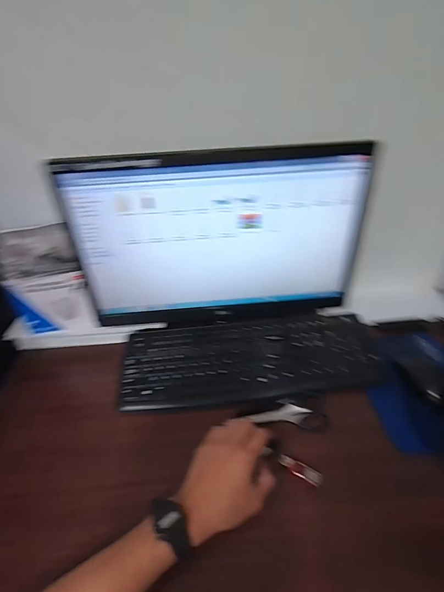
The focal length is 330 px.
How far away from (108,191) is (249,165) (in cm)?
19.7

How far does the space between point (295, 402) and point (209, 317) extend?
0.24 metres

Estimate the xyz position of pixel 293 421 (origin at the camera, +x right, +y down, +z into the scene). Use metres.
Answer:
(0.108, 0.191, 0.495)

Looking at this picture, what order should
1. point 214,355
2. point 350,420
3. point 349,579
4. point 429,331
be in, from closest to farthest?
point 349,579, point 350,420, point 214,355, point 429,331

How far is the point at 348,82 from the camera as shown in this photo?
75.1 centimetres

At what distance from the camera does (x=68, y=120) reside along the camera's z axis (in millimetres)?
637

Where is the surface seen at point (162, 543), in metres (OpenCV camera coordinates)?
(-0.062, 0.261, 0.343)

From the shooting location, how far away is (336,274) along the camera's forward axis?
551 mm

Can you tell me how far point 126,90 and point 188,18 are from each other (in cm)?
21.9

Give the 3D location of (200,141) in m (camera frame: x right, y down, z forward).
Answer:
(-0.056, -0.399, 0.845)

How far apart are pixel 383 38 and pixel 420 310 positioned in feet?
1.90

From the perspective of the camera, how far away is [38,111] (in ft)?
1.91

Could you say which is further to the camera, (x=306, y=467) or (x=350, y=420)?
(x=350, y=420)

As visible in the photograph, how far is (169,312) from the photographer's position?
0.59 m

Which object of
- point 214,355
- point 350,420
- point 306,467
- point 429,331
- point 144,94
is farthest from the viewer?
point 144,94

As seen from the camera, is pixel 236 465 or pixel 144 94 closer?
pixel 236 465

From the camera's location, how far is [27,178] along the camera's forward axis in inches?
23.46

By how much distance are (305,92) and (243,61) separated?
0.17m

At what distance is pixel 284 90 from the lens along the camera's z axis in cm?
81.5

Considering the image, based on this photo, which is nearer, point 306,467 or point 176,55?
point 306,467

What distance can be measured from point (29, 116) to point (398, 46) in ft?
2.42

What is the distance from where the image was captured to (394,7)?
0.65 metres

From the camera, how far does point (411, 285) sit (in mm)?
719
